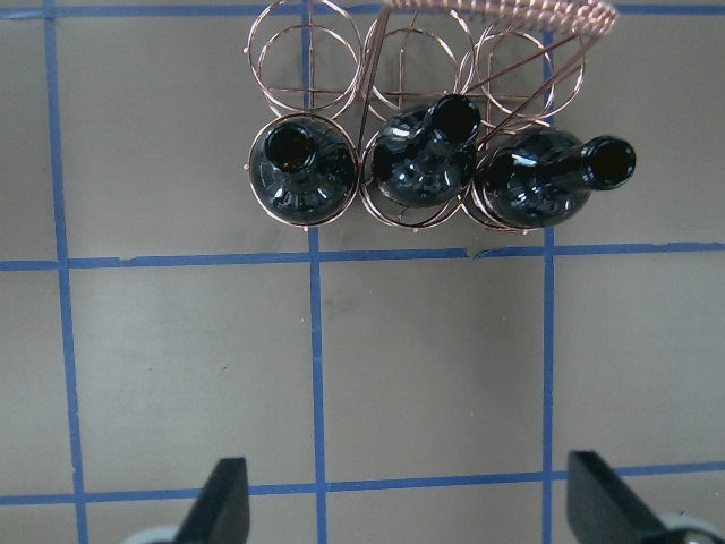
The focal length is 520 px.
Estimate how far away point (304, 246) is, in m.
0.518
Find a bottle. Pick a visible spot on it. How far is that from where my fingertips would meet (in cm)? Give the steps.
Where the fingertips would meet: at (404, 465), depth ≈ 16.0 cm
Bottle: at (537, 180), depth ≈ 34.7 cm
Forward = object depth - fingertip depth = 34.7 - 16.0 = 18.7 cm
Right of the fingertips ≈ 10.1 cm
Down from the fingertips ≈ -11.8 cm
Straight-line distance = √(forward² + right² + down²) = √(18.7² + 10.1² + (-11.8)²) = 24.3 cm
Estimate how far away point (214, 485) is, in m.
0.126
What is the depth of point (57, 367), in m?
0.515
